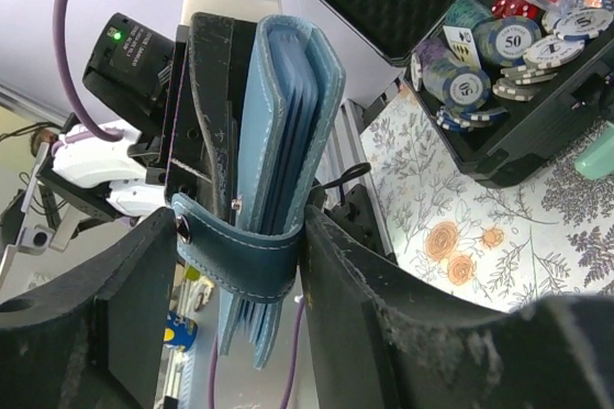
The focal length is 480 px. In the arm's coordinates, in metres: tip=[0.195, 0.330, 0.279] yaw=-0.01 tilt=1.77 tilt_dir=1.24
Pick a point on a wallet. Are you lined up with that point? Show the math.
Wallet: pixel (245, 254)
Spot straight below the gripper: (240, 216)
Error right in the picture ≈ 0.001 m
Error up in the picture ≈ -0.018 m
Picture right, in the arm's axes = (cos(yaw), sin(yaw)) = (cos(-0.01), sin(-0.01)) = (1.000, -0.010)
Picture up, in the arm's axes = (-sin(yaw), cos(yaw)) = (0.010, 1.000)
Move = error right * picture right + error up * picture up = 0.001 * (1.000, -0.010) + (-0.018) * (0.010, 1.000) = (0.001, -0.018) m
Goal = tip + move = (0.195, 0.330) + (0.001, -0.018) = (0.196, 0.312) m
Length of the move = sqrt(0.001^2 + (-0.018)^2) = 0.018 m
Lined up (within 0.02 m)? 0.018 < 0.02, so yes
